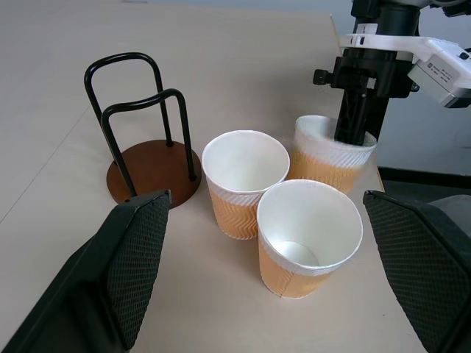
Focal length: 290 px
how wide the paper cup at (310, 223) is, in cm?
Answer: 6.5
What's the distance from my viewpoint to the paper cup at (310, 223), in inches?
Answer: 9.4
